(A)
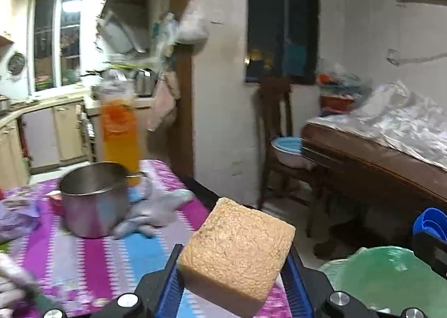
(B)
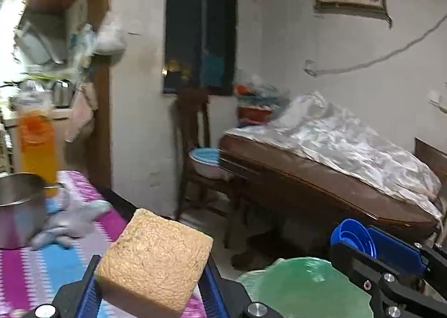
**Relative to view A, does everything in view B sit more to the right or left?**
Left

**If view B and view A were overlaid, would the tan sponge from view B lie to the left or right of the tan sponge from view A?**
Left

